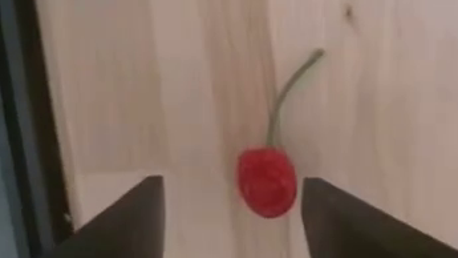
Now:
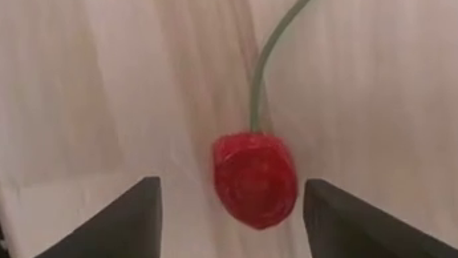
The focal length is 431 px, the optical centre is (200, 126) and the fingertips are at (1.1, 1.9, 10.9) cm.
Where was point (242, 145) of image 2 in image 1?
[260, 157]
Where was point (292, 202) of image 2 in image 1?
[293, 200]
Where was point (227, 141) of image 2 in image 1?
[249, 154]
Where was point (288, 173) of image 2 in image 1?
[292, 178]
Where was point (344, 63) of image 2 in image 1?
[337, 104]
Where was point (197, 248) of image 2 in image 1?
[219, 229]
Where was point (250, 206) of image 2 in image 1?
[261, 201]
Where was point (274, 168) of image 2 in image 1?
[282, 174]
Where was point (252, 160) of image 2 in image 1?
[267, 168]
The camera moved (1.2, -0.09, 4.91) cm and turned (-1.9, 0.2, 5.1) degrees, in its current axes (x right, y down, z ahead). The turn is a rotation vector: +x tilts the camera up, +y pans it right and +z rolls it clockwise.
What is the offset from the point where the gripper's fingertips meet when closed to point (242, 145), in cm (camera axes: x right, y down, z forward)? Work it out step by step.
In image 1: (260, 157)
Lens distortion: small
Without the rotation = (260, 157) rotated by (1.9, -0.2, -5.1) degrees = (260, 137)
Shift in x = 260 - 242 = 18 px
Pixels from centre = 260 - 200 = 60 px
Depth = (focal length * move right - pixels from centre * move ahead) / shift = (431 * 1.2 - 60 * 4.91) / 18 = (517.2 - 294.6) / 18 = 222.6 / 18 = 12.4 cm
Right of the camera = (x - centre x) * depth / focal length = (242 - 200) * 12.4 / 431 = 1.2 cm
Down from the camera = (y - centre y) * depth / focal length = (145 - 126) * 12.4 / 431 = 0.5 cm
From the fingertips = (right, down, depth) - fingertips = (1.2, 0.5, 12.4) - (1.1, 1.9, 10.9) = (0.1, -1.4, 1.5) cm
Would the fingertips close on that exact spot? no
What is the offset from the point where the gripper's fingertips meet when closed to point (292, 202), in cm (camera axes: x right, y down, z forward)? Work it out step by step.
In image 1: (293, 200)
Lens distortion: small
Without the rotation = (293, 200) rotated by (1.9, -0.2, -5.1) degrees = (297, 177)
Shift in y = 177 - 202 = -25 px
Pixels from centre = 177 - 126 = 51 px
Depth = (focal length * move down - pixels from centre * move ahead) / shift = (431 * (-0.09) - 51 * 4.91) / (-25) = (-38.79 - 250.41) / (-25) = -289.2 / (-25) = 11.6 cm
Right of the camera = (x - centre x) * depth / focal length = (292 - 200) * 11.6 / 431 = 2.5 cm
Down from the camera = (y - centre y) * depth / focal length = (202 - 126) * 11.6 / 431 = 2.0 cm
From the fingertips = (right, down, depth) - fingertips = (2.5, 2.0, 11.6) - (1.1, 1.9, 10.9) = (1.4, 0.1, 0.7) cm
Would the fingertips close on that exact spot? maybe
